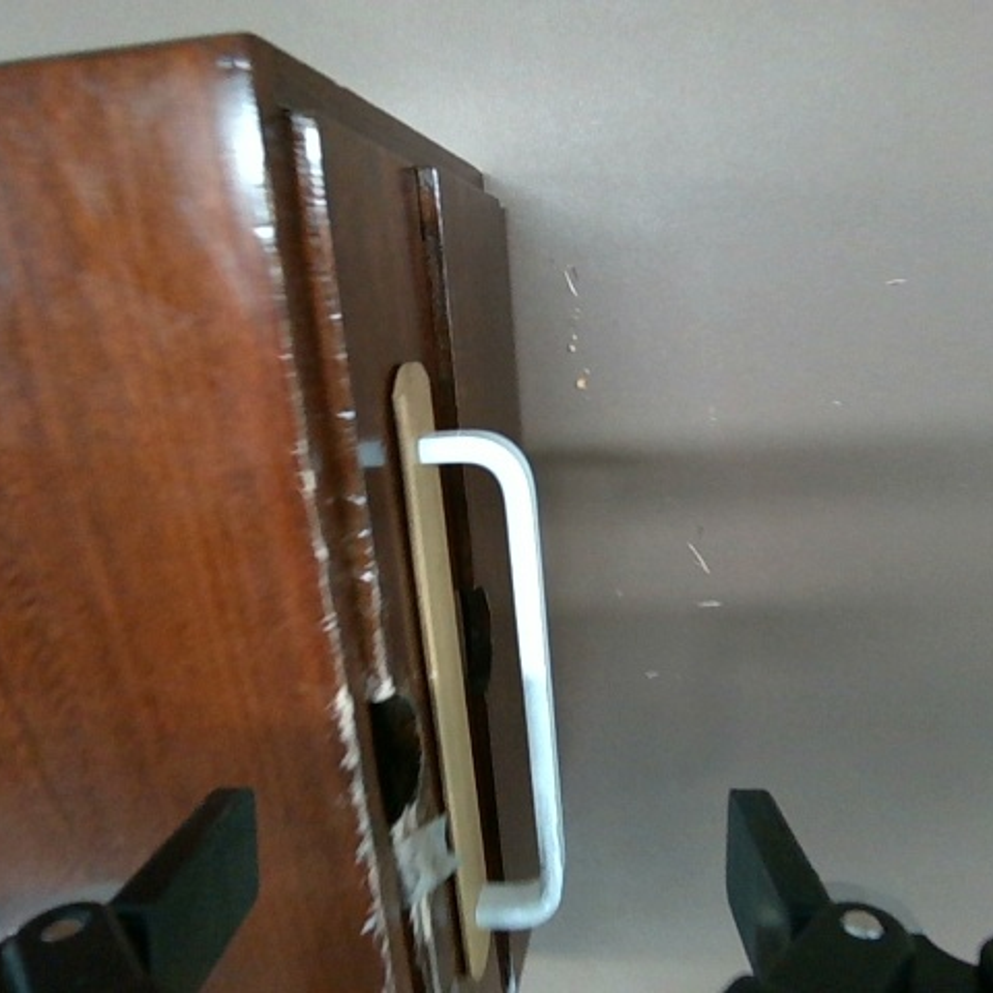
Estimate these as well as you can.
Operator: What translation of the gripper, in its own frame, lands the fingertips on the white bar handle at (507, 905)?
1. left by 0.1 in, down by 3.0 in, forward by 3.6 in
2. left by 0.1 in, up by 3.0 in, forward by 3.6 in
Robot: 1
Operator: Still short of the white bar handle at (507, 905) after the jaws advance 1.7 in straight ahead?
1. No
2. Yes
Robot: 2
